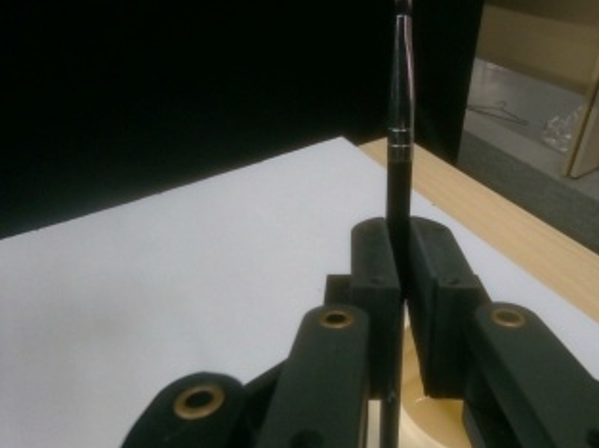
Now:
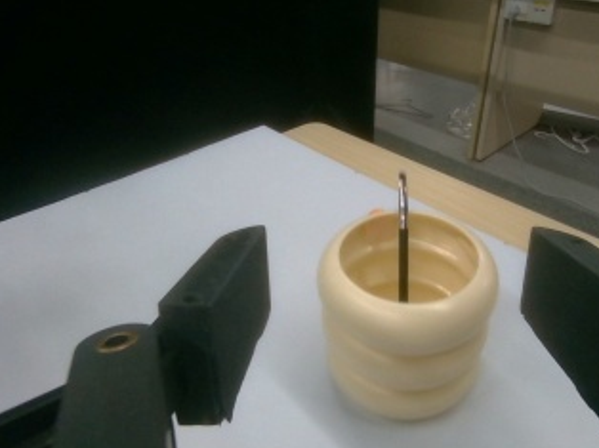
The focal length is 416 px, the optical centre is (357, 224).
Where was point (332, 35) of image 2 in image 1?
[429, 34]
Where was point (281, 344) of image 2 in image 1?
hidden
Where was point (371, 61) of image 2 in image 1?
[466, 64]
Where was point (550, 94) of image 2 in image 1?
out of view
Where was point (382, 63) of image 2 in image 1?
[479, 63]
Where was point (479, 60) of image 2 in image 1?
[590, 68]
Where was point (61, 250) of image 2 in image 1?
[125, 257]
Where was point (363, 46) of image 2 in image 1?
[460, 47]
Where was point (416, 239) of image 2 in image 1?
hidden
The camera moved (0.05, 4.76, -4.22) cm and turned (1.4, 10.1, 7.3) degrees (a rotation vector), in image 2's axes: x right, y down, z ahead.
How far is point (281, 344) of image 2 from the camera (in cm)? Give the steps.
Match in image 1: hidden, so can't triangulate
Depth by eye ≈ 30.6 cm
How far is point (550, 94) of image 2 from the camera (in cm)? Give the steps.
Match in image 1: out of view, so can't triangulate
Depth by eye ≈ 149.0 cm
